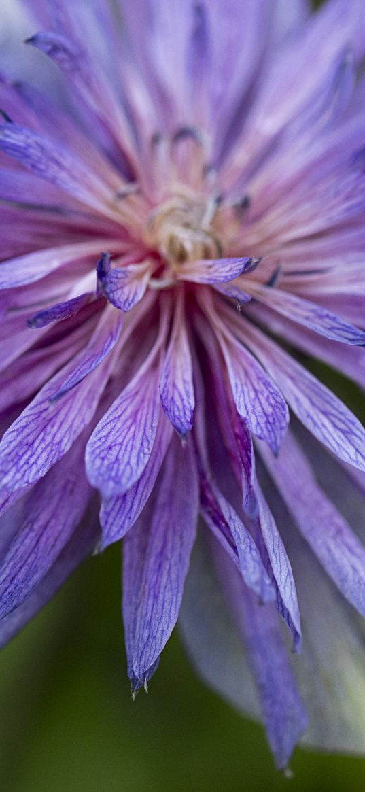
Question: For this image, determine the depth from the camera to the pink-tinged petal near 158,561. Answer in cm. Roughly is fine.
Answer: approximately 8 cm

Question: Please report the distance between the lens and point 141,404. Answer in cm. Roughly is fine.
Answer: approximately 8 cm

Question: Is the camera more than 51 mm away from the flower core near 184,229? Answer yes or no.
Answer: yes

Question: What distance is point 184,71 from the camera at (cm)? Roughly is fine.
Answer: approximately 10 cm

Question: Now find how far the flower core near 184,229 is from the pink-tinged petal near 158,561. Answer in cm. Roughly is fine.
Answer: approximately 3 cm

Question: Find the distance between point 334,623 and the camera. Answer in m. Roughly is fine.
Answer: approximately 0.09 m

